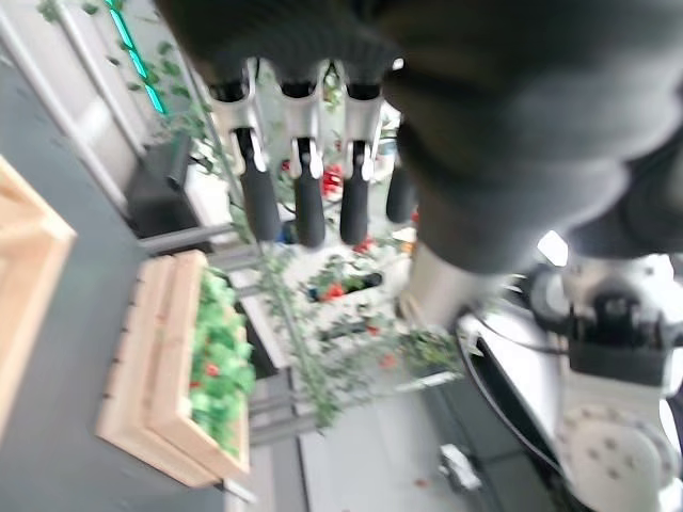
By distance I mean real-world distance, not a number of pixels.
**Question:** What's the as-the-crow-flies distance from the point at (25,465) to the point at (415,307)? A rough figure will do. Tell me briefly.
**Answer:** About 0.48 meters apart.

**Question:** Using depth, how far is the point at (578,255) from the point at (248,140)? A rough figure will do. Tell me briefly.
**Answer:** Around 0.23 meters.

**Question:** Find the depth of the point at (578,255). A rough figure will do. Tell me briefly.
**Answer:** Close to 0.23 meters.

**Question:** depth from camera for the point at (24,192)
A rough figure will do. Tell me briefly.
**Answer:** Roughly 0.34 meters.

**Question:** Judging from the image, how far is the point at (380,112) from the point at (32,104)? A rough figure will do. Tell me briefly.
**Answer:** Estimated: 0.80 meters.

